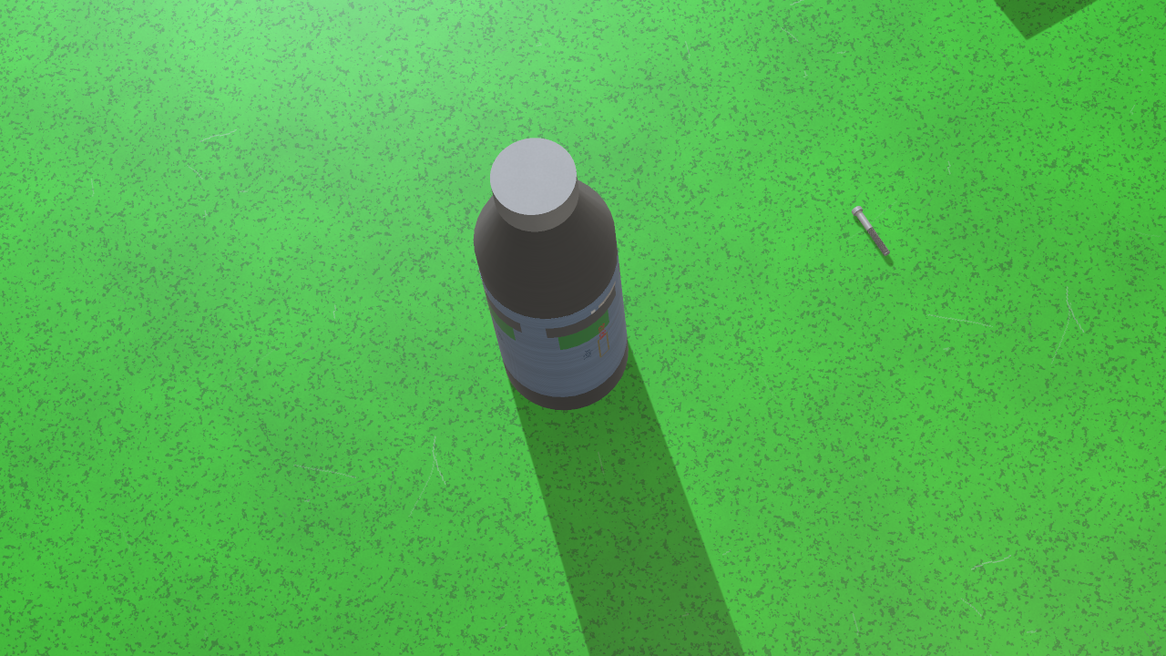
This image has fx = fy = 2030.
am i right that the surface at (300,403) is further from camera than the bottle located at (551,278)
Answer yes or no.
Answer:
Yes.
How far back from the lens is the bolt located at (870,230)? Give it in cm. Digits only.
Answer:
85.2
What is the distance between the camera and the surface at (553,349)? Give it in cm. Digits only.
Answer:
77.3
